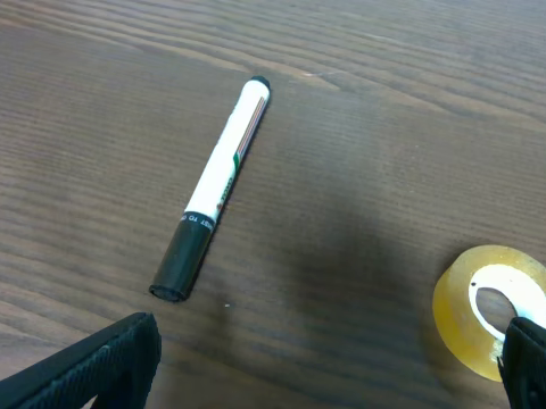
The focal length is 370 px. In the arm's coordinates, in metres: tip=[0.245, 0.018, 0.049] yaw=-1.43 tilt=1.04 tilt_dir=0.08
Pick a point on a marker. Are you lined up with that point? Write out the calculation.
Marker: pixel (180, 266)
Spot straight below the gripper: (308, 376)
Gap right in the picture ≈ -0.058 m
Gap up in the picture ≈ 0.042 m
Picture right, in the arm's axes = (cos(yaw), sin(yaw)) = (cos(-1.43), sin(-1.43)) = (0.140, -0.990)
Picture up, in the arm's axes = (-sin(yaw), cos(yaw)) = (0.990, 0.140)
Move = gap right × picture right + gap up × picture up = -0.058 × (0.140, -0.990) + 0.042 × (0.990, 0.140) = (0.033, 0.063) m
Goal = tip + move = (0.245, 0.018) + (0.033, 0.063) = (0.278, 0.081) m
Distance to move = √(0.033² + 0.063²) = 0.071 m
Lined up (within 0.02 m)? 0.071 ≥ 0.02, so no
